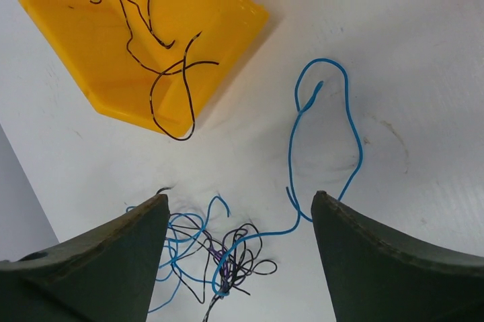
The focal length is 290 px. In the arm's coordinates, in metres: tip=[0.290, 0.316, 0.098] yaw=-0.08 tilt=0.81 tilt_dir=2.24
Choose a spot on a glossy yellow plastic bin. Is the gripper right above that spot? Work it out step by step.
Glossy yellow plastic bin: pixel (83, 26)
Going straight down, the gripper lands at: (307, 158)
Gap right in the image ≈ -0.174 m
Gap up in the image ≈ 0.096 m
Image right, in the arm's axes = (cos(yaw), sin(yaw)) = (cos(-0.08), sin(-0.08)) = (0.997, -0.080)
Image up, in the arm's axes = (-sin(yaw), cos(yaw)) = (0.080, 0.997)
Move = gap right × image right + gap up × image up = -0.174 × (0.997, -0.080) + 0.096 × (0.080, 0.997) = (-0.166, 0.110) m
Target = tip + move = (0.290, 0.316) + (-0.166, 0.110) = (0.124, 0.426) m
Length of the move = √((-0.166)² + 0.110²) = 0.199 m
Lined up (within 0.02 m)? 0.199 ≥ 0.02, so no
